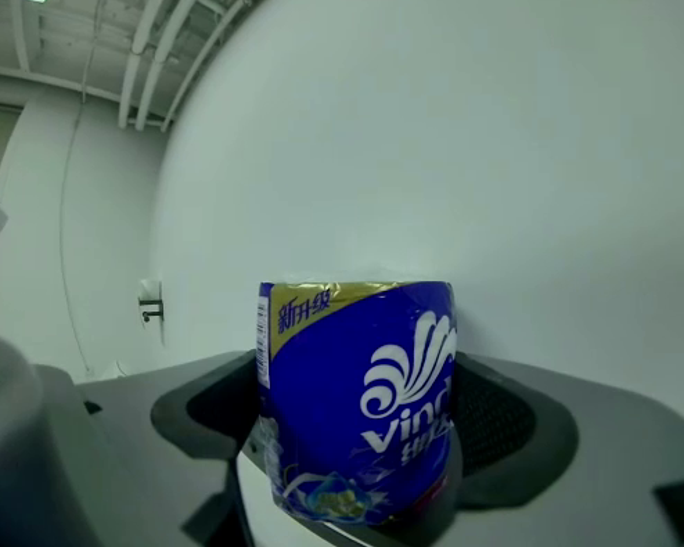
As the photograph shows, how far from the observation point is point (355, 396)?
6.1 centimetres

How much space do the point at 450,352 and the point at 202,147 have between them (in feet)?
2.480

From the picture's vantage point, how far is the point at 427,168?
134mm

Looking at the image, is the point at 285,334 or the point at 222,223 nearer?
the point at 285,334

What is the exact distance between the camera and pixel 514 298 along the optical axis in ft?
0.339

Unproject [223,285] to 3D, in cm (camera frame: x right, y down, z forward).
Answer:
(-20.2, 2.4, 33.7)

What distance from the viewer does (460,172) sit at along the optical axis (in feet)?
0.393

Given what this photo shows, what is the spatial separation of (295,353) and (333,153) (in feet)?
0.630

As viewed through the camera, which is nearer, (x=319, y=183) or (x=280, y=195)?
(x=319, y=183)

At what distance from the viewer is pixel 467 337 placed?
0.396 ft

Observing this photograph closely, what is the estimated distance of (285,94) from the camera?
0.250 meters

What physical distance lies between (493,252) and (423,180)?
7.1 centimetres

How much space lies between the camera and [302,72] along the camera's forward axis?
0.230m

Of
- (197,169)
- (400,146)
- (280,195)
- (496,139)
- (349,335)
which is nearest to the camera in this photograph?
(349,335)

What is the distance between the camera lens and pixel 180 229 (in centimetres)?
57.2

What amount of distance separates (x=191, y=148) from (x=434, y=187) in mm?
880

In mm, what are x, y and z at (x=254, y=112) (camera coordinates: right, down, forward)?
(-170, -294, 310)

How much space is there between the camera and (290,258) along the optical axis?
226 mm

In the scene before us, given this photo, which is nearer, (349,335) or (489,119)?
(349,335)

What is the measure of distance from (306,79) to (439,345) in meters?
0.347

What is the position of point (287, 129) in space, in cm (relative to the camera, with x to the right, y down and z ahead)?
(-7.7, -19.2, 23.9)

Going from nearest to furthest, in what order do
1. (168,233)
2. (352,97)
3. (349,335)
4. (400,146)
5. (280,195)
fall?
1. (349,335)
2. (400,146)
3. (352,97)
4. (280,195)
5. (168,233)

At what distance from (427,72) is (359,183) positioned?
0.121 metres
